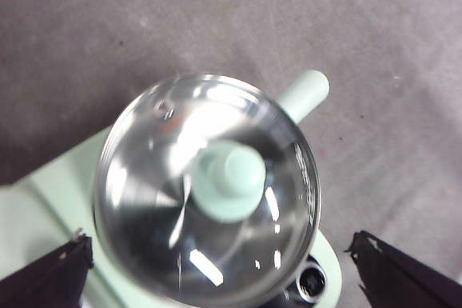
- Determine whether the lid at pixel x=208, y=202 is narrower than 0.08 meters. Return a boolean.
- False
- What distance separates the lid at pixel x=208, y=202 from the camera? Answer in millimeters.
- 218 millimeters.
